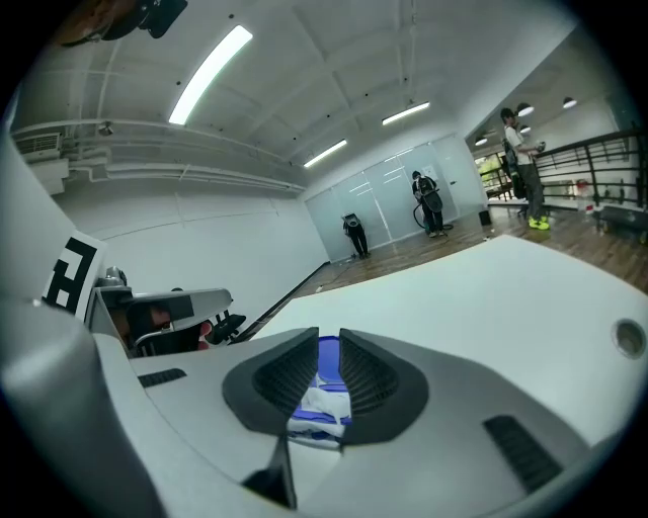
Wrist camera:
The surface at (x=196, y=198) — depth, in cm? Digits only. 211
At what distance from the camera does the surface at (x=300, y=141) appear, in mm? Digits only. 3419
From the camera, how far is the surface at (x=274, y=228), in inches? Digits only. 142
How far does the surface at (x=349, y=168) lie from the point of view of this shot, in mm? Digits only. 4127
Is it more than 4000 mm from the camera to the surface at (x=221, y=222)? no
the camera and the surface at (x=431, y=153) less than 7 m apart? yes
